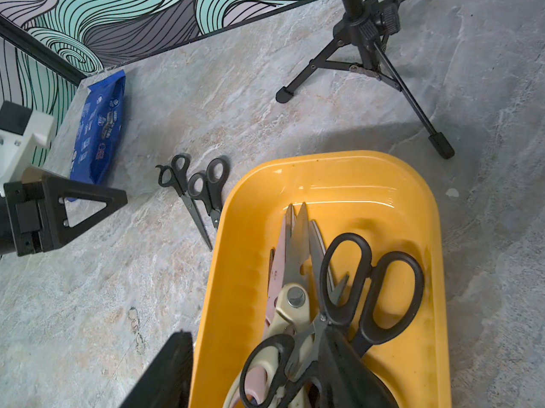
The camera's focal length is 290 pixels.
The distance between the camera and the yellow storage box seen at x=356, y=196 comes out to 251 mm.
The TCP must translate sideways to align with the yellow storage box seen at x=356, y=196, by 91 mm right.
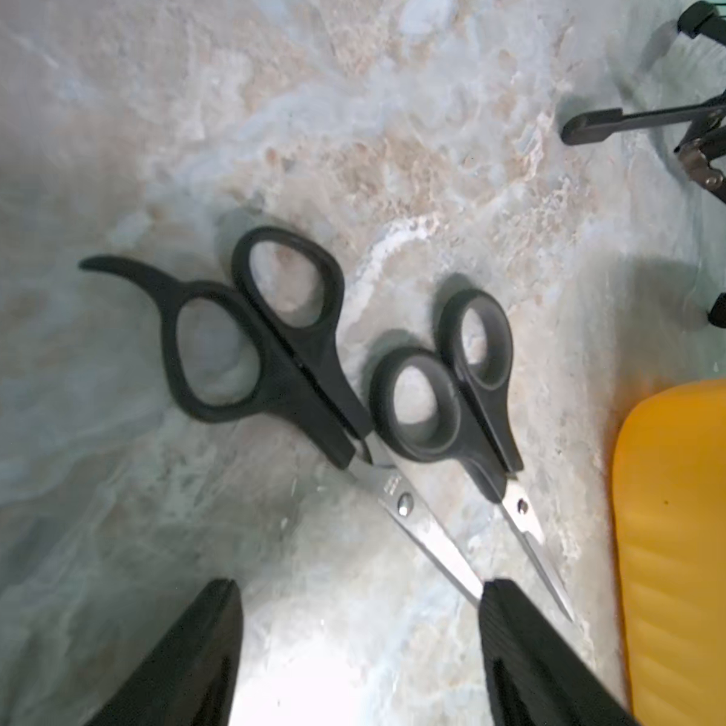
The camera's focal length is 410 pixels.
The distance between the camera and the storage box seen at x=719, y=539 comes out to 151 mm.
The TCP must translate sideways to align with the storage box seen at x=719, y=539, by 134 mm right.
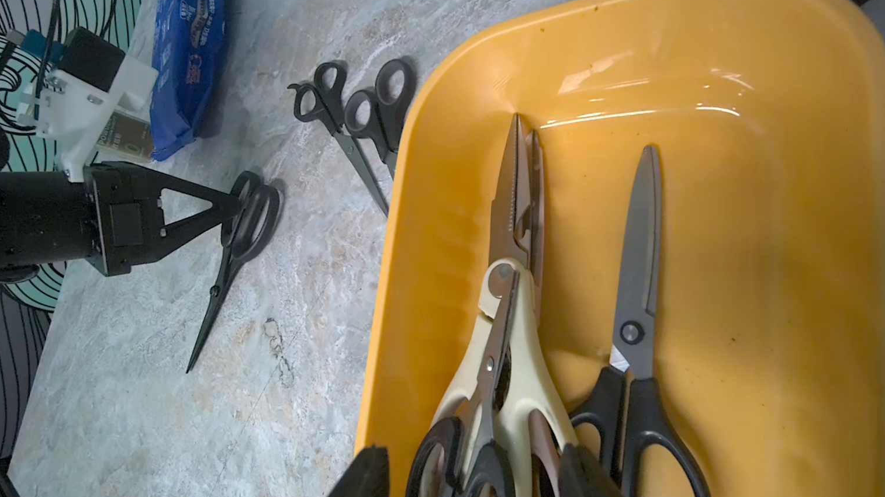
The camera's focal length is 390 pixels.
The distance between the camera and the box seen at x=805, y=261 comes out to 141 mm.
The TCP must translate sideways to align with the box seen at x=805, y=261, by 121 mm right.
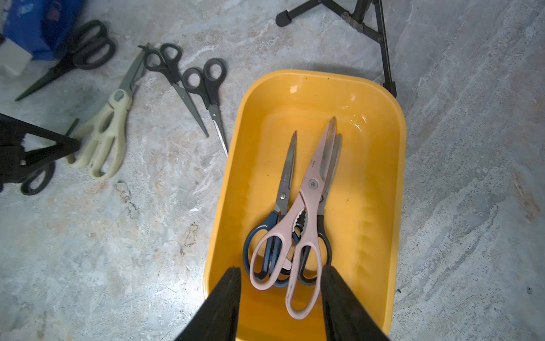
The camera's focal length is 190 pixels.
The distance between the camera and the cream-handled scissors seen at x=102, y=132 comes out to 269 mm.
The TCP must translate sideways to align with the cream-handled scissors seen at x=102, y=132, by 248 mm left.
